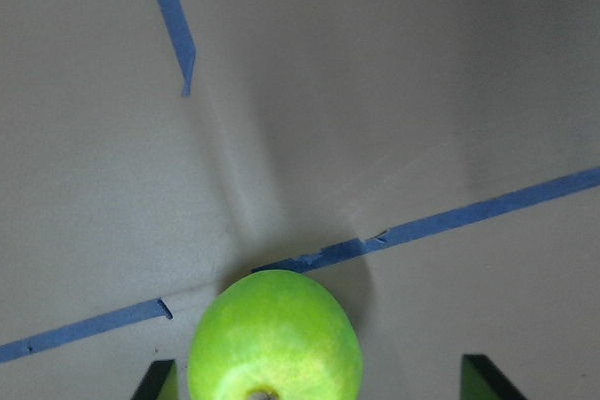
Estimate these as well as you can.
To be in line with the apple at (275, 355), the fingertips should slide 0.014 meters left.
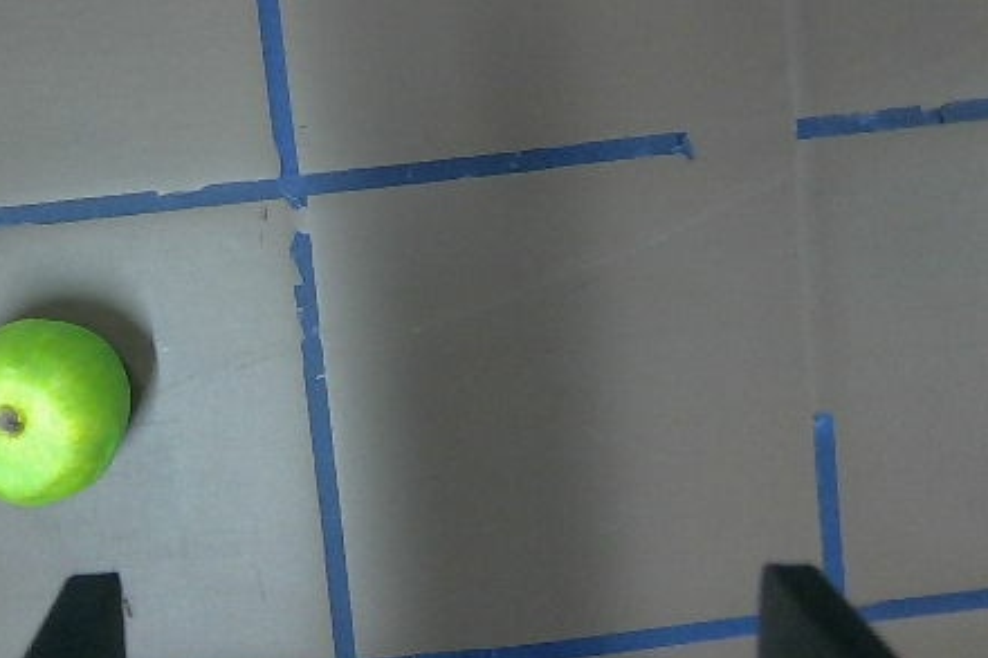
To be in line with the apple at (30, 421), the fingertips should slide 0.147 meters left.
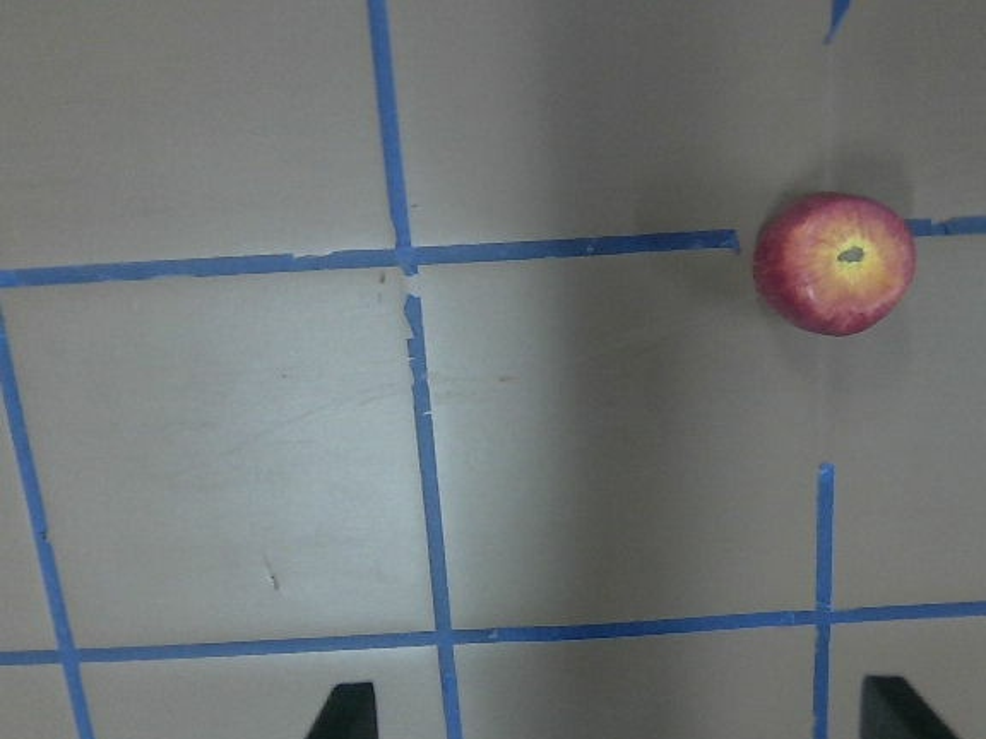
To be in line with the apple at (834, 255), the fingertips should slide 0.123 meters right.
